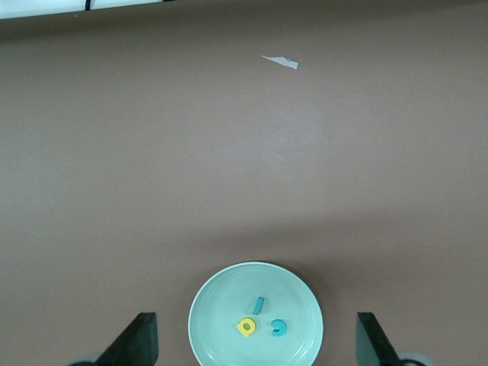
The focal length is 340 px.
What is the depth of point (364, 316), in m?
0.142
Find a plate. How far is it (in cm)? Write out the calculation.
Position in the image: (263, 362)
Opposite edges: (188, 327), (322, 327)
Apparent span = 322 - 188 = 134 px
Real span: about 19.7 cm
Distance from the camera = focal length * real span / apparent span = 340 * 19.7 / 134 = 50.0 cm
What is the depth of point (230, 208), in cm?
51.1
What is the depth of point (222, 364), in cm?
51.0
